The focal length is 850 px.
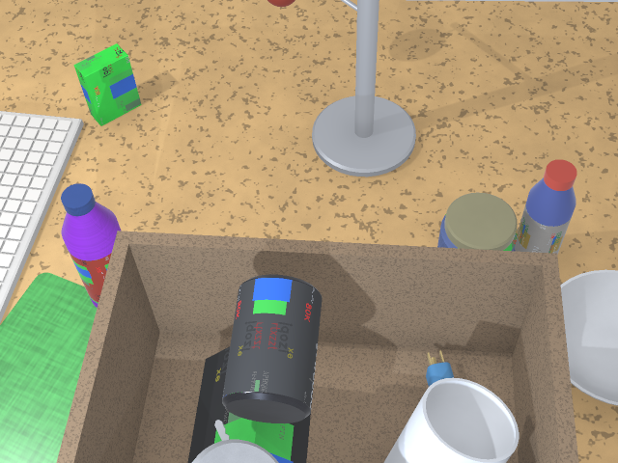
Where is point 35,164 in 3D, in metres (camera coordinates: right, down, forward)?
(-0.338, -0.083, 1.044)

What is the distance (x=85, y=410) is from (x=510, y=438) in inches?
14.13

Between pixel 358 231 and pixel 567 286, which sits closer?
pixel 567 286

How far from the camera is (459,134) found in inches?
42.16

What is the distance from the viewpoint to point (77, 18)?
122.3 centimetres

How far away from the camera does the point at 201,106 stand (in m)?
1.113

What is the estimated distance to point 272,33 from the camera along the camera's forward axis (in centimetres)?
119.2

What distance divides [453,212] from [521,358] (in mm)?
159

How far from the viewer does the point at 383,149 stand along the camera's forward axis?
104.2 centimetres

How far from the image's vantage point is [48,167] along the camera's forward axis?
1.037 metres

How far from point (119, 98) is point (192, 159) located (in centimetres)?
12.8

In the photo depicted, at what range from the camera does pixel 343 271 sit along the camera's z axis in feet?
2.581

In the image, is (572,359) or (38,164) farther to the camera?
(38,164)

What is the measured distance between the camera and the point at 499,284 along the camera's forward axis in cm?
78.2

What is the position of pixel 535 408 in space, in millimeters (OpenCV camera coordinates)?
(199, 156, 752)

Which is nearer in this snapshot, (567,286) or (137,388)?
(137,388)
